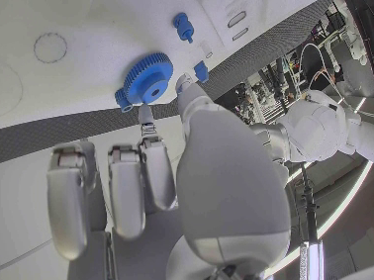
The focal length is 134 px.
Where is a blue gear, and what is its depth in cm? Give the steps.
Position in the image: (149, 80)
Opposite edges: (128, 100), (169, 59)
Apparent size = sqrt((169 - 128)^2 + (100 - 59)^2) = 58 px
Real size ≈ 5.6 cm
Depth = focal length * real size / apparent size = 134 * 5.6 / 58 = 12.9 cm
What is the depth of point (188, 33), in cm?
9.9
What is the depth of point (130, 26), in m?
0.083
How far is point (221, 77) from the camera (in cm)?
34.0
